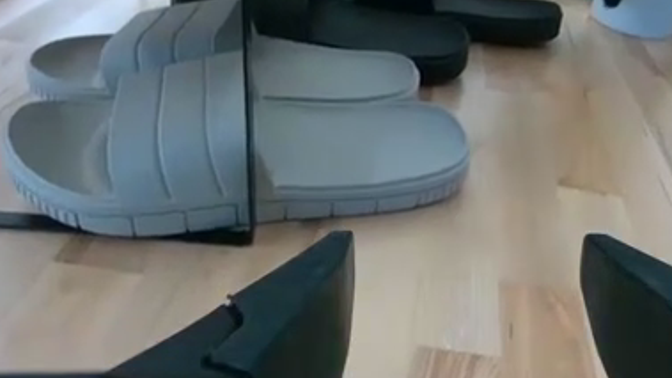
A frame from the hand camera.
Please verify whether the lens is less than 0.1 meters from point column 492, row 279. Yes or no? No
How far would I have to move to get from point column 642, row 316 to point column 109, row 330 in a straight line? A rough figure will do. 0.23 meters
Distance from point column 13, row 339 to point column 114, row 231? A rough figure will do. 0.06 meters
